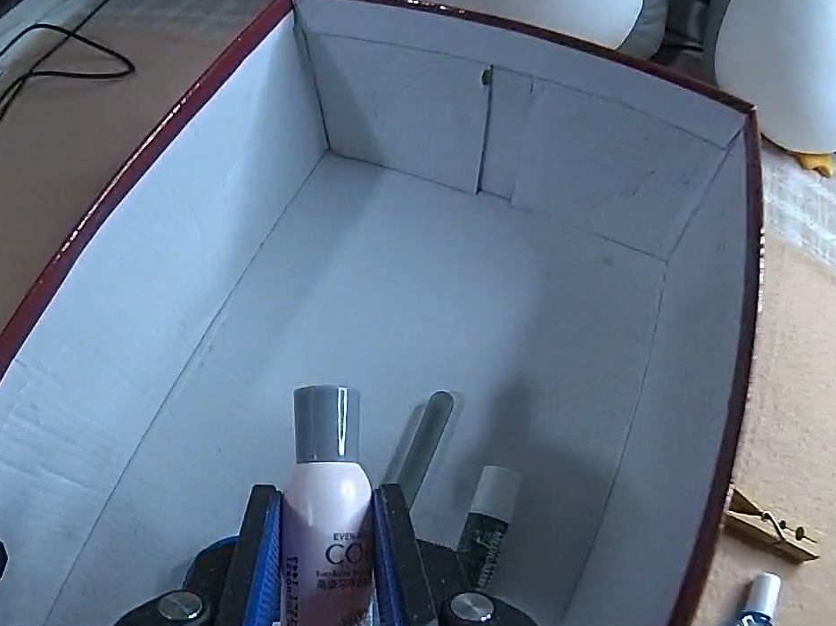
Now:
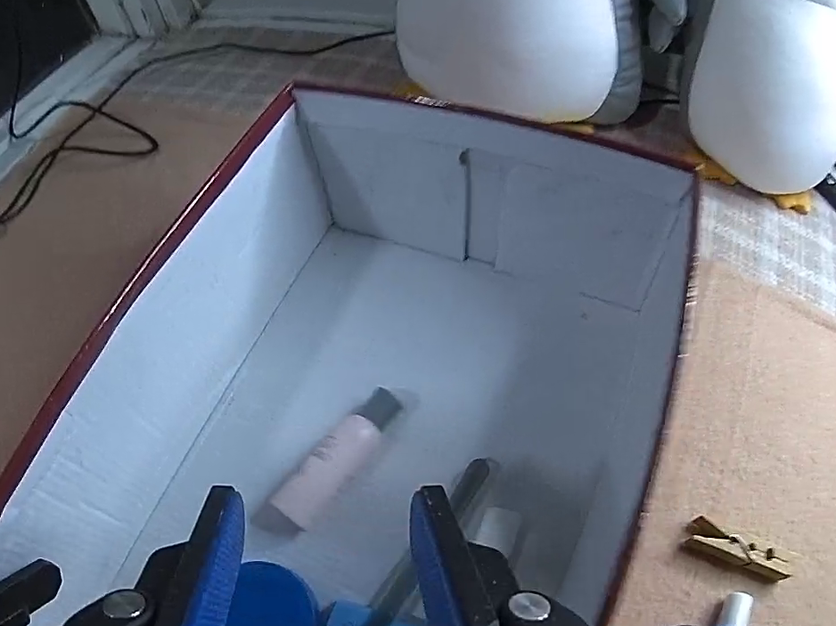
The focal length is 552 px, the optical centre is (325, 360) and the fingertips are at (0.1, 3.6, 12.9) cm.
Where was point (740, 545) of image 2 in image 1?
[772, 522]
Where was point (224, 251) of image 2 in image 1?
[205, 175]
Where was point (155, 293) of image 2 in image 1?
[122, 221]
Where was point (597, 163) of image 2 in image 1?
[638, 92]
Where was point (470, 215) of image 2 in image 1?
[487, 143]
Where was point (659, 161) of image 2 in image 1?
[708, 95]
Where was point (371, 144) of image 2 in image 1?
[379, 57]
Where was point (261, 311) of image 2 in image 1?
[247, 245]
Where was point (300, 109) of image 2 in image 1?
[299, 15]
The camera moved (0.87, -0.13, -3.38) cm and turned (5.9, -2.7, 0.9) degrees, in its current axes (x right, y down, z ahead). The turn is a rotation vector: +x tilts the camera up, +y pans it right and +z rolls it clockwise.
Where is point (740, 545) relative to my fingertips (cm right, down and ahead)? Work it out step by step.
Match in image 1: (772, 522)
Lens distortion: too large to triangulate
Depth ~ 17.9 cm
Right of the camera ~ 18.0 cm
Down from the camera ~ 8.1 cm
From the fingertips = (right, down, depth) - fingertips = (18.0, 8.1, 17.9) - (0.1, 3.6, 12.9) = (17.9, 4.5, 5.0) cm
Would closing now pinch that exact spot? no
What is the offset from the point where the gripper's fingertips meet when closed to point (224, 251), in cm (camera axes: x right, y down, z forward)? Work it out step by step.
Match in image 1: (205, 175)
Lens distortion: too large to triangulate
Depth ~ 23.8 cm
Right of the camera ~ -4.5 cm
Down from the camera ~ -4.8 cm
From the fingertips = (right, down, depth) - fingertips = (-4.5, -4.8, 23.8) - (0.1, 3.6, 12.9) = (-4.6, -8.4, 10.9) cm
Would closing now pinch that exact spot? no
